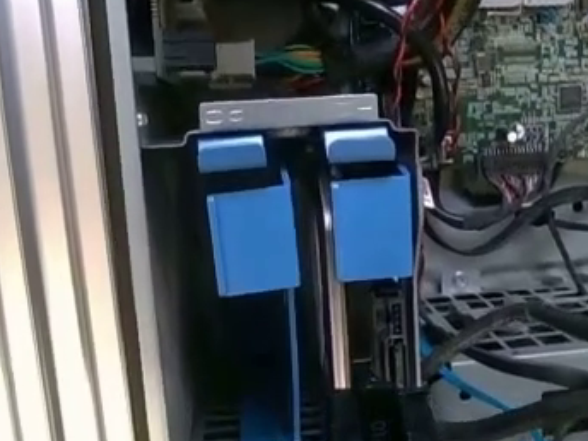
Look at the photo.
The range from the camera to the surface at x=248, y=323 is 31.5 centimeters.
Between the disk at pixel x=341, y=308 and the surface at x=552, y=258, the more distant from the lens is the surface at x=552, y=258.
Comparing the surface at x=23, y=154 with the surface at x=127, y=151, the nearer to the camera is the surface at x=127, y=151.
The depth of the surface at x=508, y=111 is 30.8 centimeters.
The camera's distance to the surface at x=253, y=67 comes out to 21.7 centimeters.
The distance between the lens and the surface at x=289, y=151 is 17.3 centimeters.
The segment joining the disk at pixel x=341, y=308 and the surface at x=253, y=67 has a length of 8.6 centimeters.
